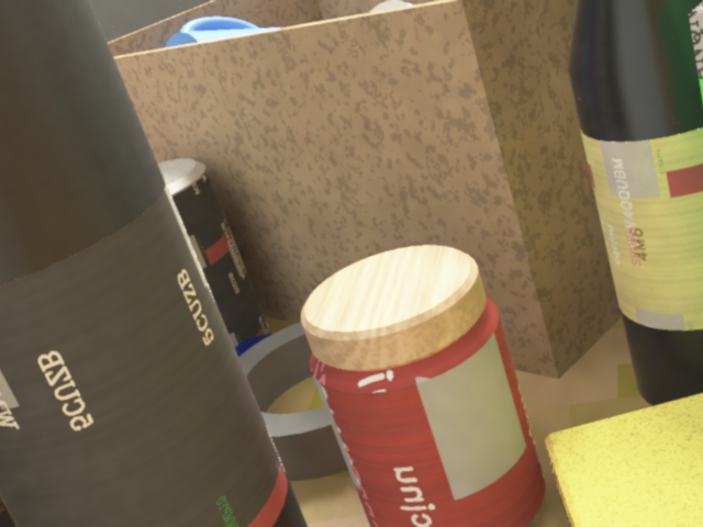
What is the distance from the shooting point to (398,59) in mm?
373

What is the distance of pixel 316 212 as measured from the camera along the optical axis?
0.47 metres

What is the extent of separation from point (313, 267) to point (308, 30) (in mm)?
139

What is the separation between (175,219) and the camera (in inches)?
10.97

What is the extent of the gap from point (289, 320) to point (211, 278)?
0.228ft

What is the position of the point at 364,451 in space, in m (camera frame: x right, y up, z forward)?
(0.004, -0.063, 0.301)

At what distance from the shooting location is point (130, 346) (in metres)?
0.26

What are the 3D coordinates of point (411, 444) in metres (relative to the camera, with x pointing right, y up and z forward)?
(0.019, -0.058, 0.290)

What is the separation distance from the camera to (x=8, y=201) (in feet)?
0.76

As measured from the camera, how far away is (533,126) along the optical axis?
371 mm

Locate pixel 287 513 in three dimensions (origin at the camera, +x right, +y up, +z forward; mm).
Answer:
(-22, -86, 312)

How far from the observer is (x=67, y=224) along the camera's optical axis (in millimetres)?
241

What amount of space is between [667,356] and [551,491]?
67mm

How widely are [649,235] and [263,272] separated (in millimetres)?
267

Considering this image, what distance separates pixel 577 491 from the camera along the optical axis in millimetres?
288

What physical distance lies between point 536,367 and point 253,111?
0.626ft

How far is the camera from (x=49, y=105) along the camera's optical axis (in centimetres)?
23.5

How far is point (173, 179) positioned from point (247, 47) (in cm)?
8.4
